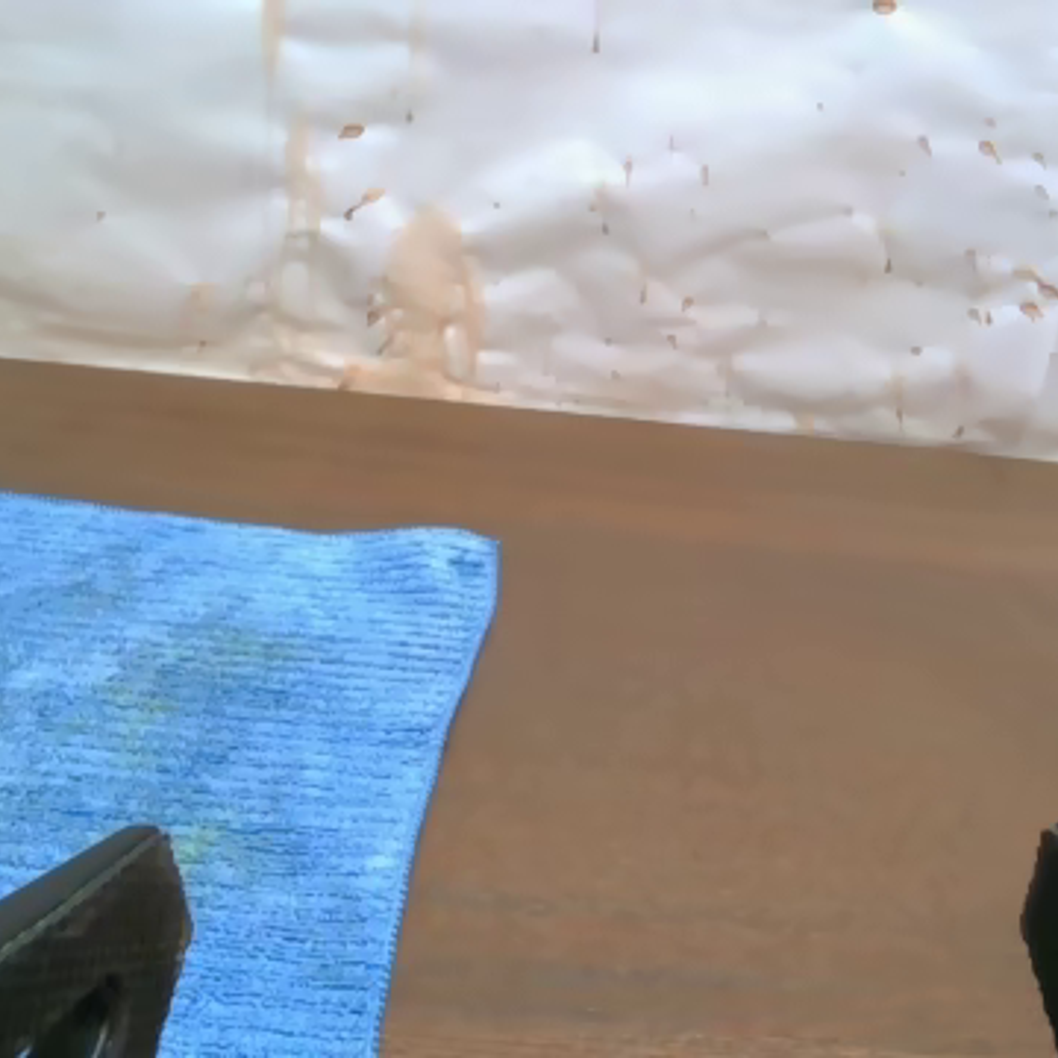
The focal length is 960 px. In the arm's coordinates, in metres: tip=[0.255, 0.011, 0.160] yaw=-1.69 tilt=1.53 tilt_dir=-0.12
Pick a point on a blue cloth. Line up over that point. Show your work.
Blue cloth: at (30, 674)
Spot straight below the gripper: below the picture
Error right in the picture ≈ -0.209 m
Error up in the picture ≈ 0.206 m
Picture right, in the arm's axes = (cos(yaw), sin(yaw)) = (cos(-1.69), sin(-1.69)) = (-0.119, -0.993)
Picture up, in the arm's axes = (-sin(yaw), cos(yaw)) = (0.993, -0.119)
Move = error right × picture right + error up × picture up = -0.209 × (-0.119, -0.993) + 0.206 × (0.993, -0.119) = (0.229, 0.183) m
Target = tip + move = (0.255, 0.011) + (0.229, 0.183) = (0.484, 0.194) m
Distance to move = √(0.229² + 0.183²) = 0.293 m
Lined up already (within 0.02 m)? 0.293 ≥ 0.02, so no
